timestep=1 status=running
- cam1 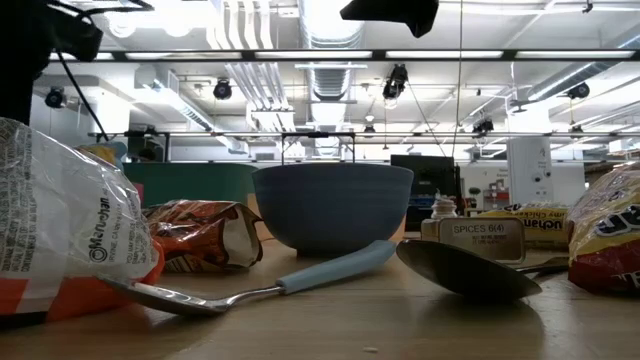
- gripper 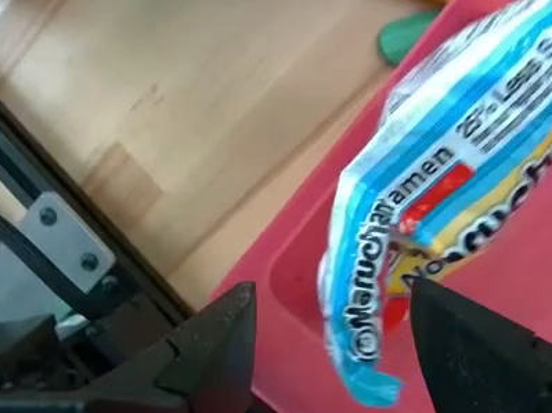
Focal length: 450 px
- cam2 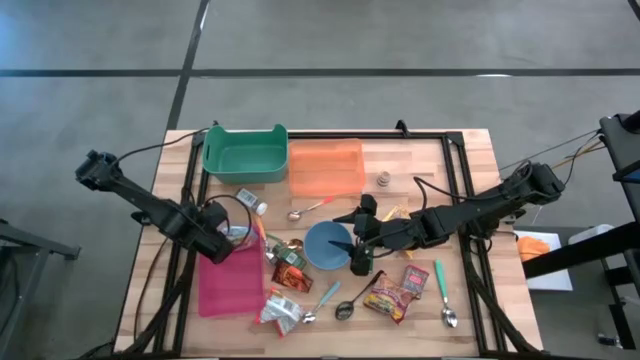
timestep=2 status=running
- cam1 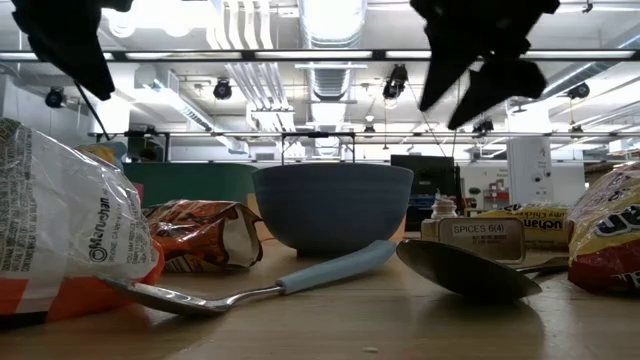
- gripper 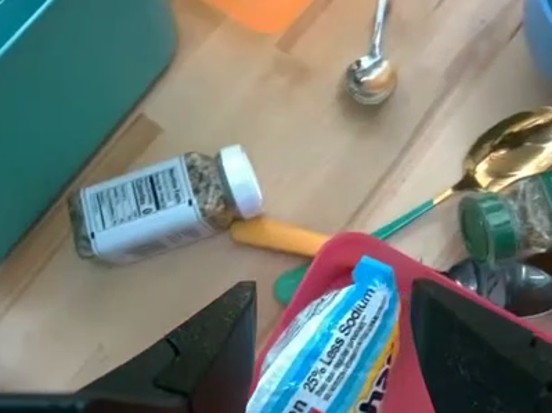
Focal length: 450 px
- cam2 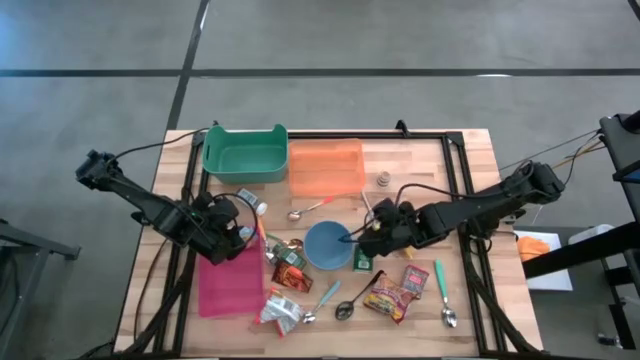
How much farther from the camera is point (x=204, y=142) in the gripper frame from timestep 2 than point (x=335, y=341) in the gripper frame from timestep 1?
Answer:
7.5 inches
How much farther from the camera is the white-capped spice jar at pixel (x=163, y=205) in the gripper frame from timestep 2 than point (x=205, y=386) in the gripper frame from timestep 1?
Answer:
7.5 inches
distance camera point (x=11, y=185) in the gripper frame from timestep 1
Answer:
9.4 inches
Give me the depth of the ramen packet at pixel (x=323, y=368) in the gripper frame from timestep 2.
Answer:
6.3 inches
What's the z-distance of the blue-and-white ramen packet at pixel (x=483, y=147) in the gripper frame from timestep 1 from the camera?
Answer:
4.4 inches
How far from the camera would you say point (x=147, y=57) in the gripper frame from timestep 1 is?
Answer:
9.3 inches
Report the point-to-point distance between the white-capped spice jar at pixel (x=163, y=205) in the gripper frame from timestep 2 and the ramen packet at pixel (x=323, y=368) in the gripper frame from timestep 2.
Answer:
5.4 inches
